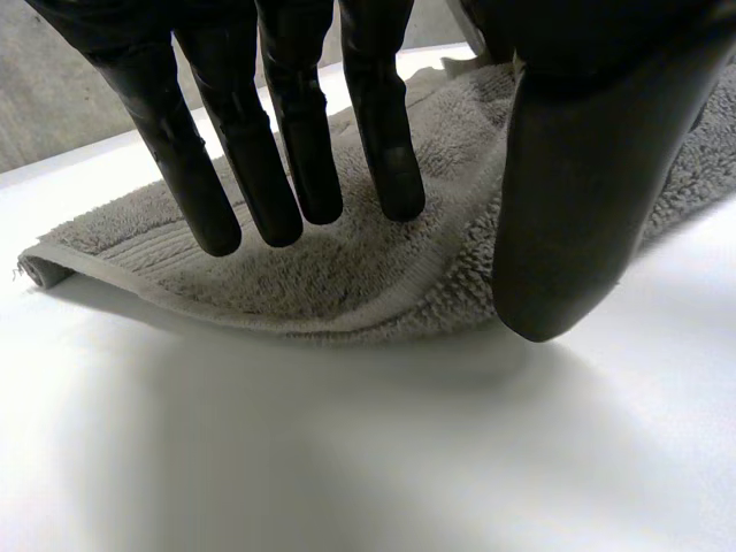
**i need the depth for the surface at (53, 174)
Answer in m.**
about 0.508m

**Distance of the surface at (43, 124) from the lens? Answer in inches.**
about 22.9in

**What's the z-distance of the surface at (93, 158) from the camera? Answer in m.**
about 0.543m

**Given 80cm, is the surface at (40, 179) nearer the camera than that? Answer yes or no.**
yes

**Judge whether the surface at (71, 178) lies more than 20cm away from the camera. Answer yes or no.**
yes

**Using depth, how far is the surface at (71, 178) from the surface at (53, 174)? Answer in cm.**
about 5.7cm

